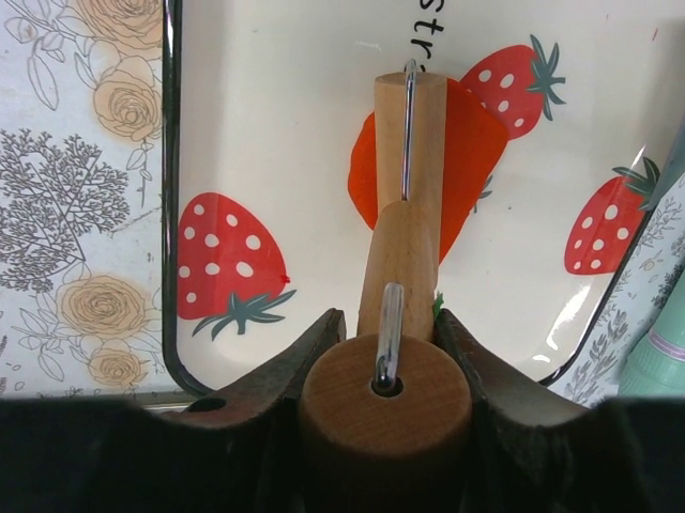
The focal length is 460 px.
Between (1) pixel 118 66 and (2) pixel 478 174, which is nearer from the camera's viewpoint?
(1) pixel 118 66

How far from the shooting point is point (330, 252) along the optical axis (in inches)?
9.90

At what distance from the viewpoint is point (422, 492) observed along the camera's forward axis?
76mm

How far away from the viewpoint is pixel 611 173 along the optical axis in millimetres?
258

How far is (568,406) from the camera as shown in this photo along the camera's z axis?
0.229 ft

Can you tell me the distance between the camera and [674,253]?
0.30 m

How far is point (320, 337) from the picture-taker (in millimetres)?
117

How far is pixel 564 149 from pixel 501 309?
0.359ft

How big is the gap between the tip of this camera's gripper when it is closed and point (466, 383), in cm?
6.5

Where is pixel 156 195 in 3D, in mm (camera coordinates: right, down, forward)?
(-85, -28, 222)

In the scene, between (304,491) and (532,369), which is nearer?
(304,491)

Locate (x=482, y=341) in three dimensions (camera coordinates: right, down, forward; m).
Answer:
(0.096, 0.058, 0.309)

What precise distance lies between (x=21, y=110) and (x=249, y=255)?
11.0cm

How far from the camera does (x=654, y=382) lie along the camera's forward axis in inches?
12.32

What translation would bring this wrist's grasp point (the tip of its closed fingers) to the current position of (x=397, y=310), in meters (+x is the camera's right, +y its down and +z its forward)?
(-0.001, -0.007, -0.040)

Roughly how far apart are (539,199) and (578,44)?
83mm

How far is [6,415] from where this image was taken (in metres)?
0.04

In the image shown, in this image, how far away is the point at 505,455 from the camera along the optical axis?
5.7 cm

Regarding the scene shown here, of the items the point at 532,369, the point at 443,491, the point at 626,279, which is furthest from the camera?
the point at 532,369

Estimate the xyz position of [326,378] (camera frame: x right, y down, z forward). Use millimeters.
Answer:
(-3, 24, 89)

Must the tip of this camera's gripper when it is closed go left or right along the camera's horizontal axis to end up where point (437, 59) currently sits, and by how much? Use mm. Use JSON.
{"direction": "right", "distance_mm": 30}

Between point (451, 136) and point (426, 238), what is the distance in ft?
0.27

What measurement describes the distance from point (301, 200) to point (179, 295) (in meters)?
0.08

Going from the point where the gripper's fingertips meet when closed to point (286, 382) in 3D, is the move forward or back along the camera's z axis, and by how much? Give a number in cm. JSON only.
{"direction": "back", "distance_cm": 6.1}

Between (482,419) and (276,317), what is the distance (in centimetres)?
20.5

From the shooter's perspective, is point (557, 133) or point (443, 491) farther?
point (557, 133)

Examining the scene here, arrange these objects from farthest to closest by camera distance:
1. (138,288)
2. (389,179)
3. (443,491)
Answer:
1. (138,288)
2. (389,179)
3. (443,491)
